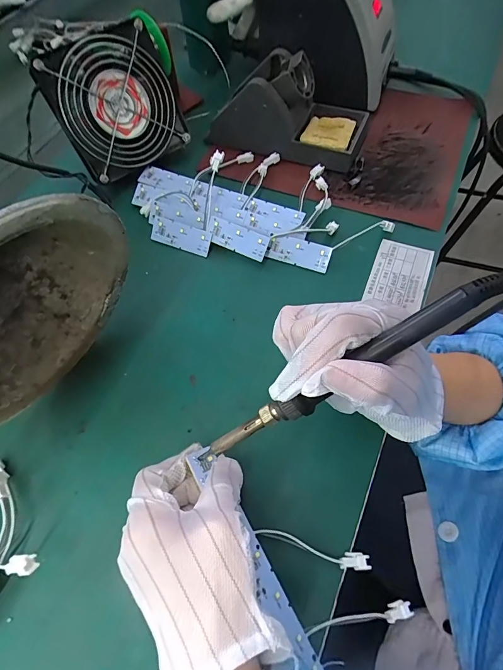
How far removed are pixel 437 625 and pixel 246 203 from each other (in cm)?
45.6

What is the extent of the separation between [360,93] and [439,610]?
58.6cm

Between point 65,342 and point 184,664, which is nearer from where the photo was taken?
point 184,664

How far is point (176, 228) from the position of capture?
370 millimetres

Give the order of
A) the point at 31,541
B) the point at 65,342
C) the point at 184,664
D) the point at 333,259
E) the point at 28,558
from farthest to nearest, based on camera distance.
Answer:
1. the point at 333,259
2. the point at 65,342
3. the point at 31,541
4. the point at 28,558
5. the point at 184,664

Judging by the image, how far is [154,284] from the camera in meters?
0.36

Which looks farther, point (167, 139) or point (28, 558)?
point (167, 139)

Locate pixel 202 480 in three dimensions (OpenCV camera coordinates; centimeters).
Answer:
(-3.2, 9.5, 23.7)

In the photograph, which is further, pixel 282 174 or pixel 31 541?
pixel 282 174

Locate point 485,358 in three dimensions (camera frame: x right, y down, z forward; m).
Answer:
(0.185, 0.019, 0.289)

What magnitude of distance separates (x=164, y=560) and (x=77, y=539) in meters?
0.11

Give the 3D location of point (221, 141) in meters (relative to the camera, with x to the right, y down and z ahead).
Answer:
(-0.036, -0.234, 0.440)

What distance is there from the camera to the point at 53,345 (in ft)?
0.99

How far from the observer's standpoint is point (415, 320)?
189 mm

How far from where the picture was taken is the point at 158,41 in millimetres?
426

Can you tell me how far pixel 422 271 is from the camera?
34.2 centimetres

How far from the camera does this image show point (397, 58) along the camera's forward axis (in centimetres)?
45.9

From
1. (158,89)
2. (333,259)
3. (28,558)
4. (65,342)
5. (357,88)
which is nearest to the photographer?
(28,558)

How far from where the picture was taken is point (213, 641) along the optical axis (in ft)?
0.53

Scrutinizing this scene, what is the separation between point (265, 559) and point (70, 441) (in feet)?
0.57

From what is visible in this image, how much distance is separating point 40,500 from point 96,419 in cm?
6.7

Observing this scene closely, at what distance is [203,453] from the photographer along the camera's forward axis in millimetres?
245

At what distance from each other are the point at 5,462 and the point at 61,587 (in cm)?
10.3
